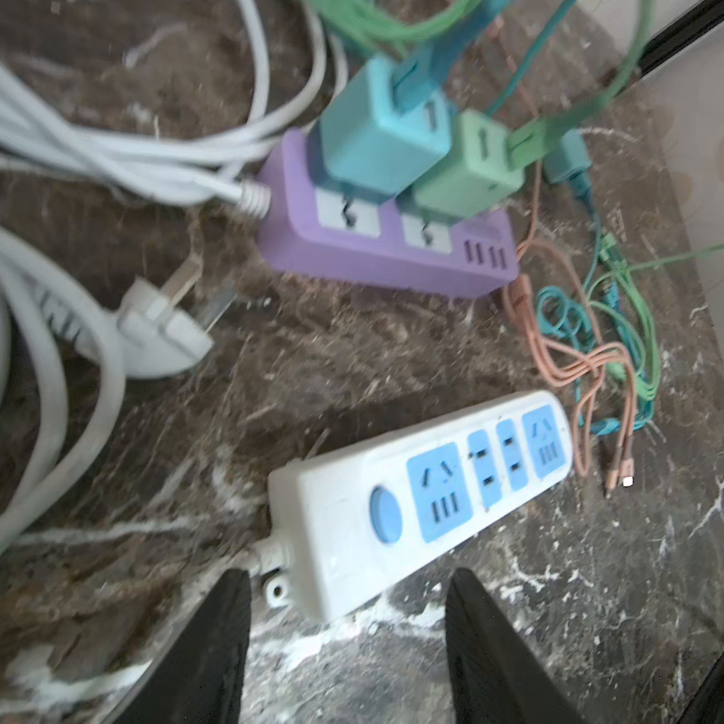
Query: Which side of the loose white three-pin plug at pixel x=160, y=338 would I tap, left or right as seen in the image, to move it farther from the green charger at pixel x=468, y=169?
Result: Right.
Query: In image coordinates where x increases rightward, what sign, negative or positive, does the horizontal displacement from the green charger at pixel x=468, y=169 to the loose white three-pin plug at pixel x=160, y=338 have?
Result: Negative.
Query: Suppose both were swapped for identical balls at the same spots. Which ball would appear larger, the purple power strip at pixel x=374, y=257 or the loose white three-pin plug at pixel x=160, y=338?
Result: The loose white three-pin plug.
